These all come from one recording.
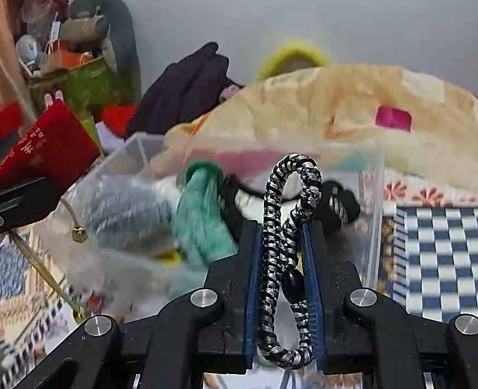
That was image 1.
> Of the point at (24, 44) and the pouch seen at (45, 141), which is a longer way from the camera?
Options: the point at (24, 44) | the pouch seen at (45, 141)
the point at (24, 44)
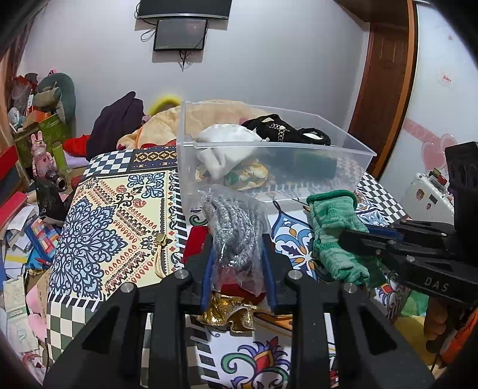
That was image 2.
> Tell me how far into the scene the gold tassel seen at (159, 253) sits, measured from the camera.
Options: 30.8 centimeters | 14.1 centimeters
14.1 centimeters
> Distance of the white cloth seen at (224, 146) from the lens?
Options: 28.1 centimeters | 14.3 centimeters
14.3 centimeters
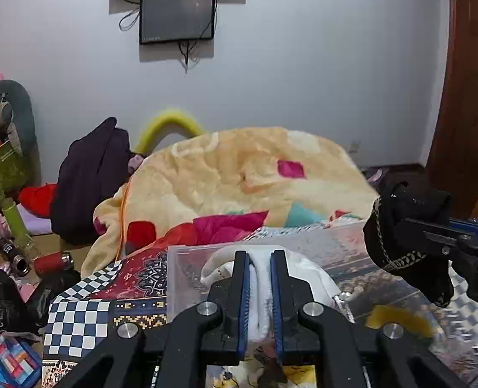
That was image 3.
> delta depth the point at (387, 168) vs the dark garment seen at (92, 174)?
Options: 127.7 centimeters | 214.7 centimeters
127.7 centimeters
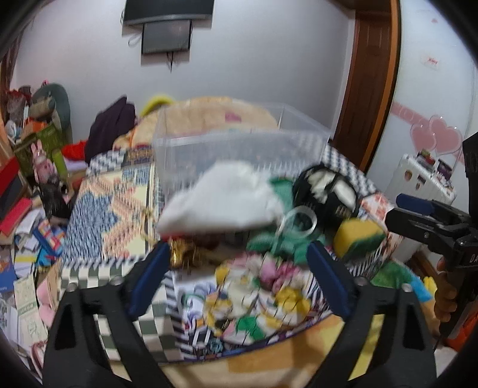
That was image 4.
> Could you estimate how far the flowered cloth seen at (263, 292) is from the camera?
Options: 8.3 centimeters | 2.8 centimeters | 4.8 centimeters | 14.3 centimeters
14.3 centimeters
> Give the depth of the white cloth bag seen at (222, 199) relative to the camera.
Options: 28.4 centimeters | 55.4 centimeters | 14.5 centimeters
14.5 centimeters
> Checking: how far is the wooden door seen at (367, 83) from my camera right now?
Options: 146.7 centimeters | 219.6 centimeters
146.7 centimeters
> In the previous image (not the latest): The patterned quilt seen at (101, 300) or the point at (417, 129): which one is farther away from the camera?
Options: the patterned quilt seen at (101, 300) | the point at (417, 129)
the point at (417, 129)
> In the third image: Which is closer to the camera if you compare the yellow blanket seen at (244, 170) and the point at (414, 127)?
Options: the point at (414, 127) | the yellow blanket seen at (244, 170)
the yellow blanket seen at (244, 170)
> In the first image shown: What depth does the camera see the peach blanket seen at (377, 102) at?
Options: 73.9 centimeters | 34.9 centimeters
73.9 centimeters
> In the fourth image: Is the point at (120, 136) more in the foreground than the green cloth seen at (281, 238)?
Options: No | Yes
No
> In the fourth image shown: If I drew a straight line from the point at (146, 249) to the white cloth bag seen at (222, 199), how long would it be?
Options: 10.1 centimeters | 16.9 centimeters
10.1 centimeters
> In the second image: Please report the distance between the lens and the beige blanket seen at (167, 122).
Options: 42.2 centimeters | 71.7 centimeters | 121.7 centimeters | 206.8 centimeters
71.7 centimeters
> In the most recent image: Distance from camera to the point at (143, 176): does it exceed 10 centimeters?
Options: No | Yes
Yes
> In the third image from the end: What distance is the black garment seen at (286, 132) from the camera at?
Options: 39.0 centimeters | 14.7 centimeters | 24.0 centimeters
24.0 centimeters
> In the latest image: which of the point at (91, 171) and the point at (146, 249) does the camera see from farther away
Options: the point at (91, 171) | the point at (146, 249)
the point at (91, 171)
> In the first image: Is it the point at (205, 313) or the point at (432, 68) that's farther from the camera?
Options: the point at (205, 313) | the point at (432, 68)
the point at (432, 68)
